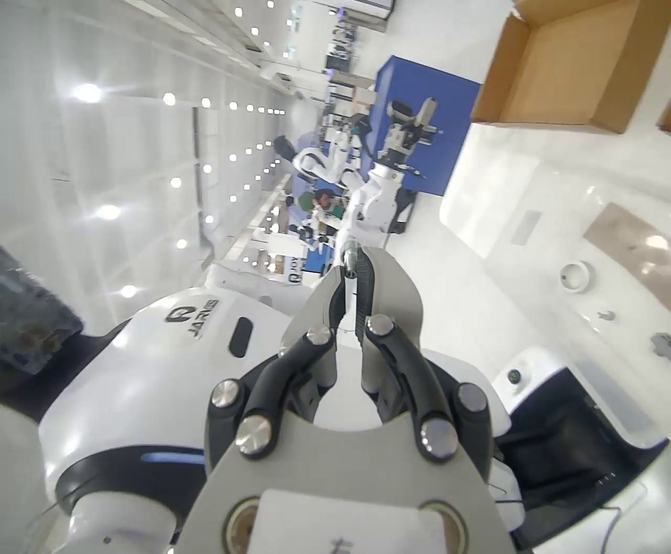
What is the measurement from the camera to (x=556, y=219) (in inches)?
15.74

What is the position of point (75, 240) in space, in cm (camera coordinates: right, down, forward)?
(-356.2, -35.3, 302.3)

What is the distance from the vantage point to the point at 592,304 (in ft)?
1.111

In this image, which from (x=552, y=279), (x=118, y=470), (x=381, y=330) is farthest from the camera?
(x=552, y=279)

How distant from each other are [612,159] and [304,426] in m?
0.515

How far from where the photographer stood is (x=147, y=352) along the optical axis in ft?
0.868

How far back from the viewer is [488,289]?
4.971 feet

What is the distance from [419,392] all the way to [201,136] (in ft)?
20.303

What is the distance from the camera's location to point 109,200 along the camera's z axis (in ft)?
11.060

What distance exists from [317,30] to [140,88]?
3.960 meters

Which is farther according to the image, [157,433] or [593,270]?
[593,270]

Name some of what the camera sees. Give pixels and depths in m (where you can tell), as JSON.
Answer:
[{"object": "metal clip", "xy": [607, 315], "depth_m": 0.318}, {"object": "white ring", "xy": [575, 276]}]

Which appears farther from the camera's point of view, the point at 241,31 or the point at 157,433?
the point at 241,31

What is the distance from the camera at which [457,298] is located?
69.45 inches

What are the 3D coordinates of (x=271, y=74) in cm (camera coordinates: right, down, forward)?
(-179.0, -478.2, 601.4)

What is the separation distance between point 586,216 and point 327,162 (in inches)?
79.83

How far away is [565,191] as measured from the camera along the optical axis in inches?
15.73

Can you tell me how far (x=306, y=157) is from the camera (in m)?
2.224
